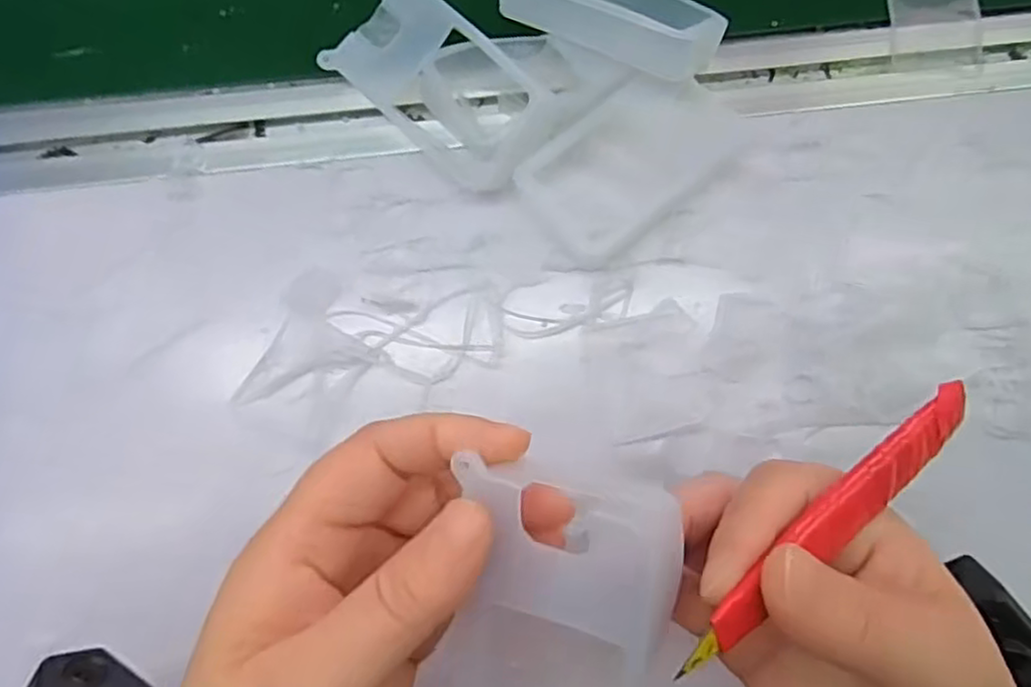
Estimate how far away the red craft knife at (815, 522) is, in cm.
17.9
